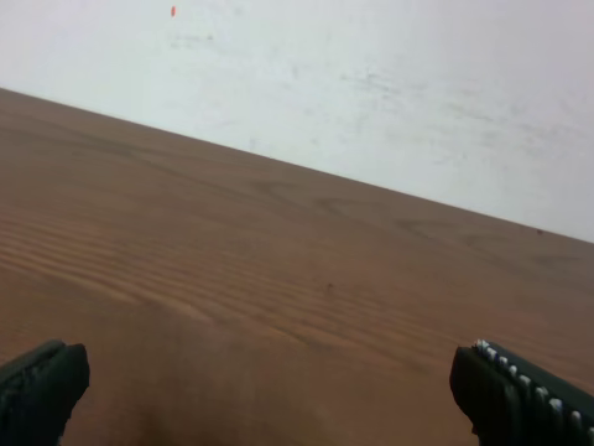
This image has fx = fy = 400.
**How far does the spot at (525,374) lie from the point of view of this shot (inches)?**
Roughly 3.1 inches

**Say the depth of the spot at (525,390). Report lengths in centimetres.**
Roughly 7.7 centimetres

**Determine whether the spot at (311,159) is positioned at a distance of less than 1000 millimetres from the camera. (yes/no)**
Yes

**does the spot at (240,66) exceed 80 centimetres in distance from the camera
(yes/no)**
No

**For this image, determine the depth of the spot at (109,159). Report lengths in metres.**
Roughly 0.494 metres

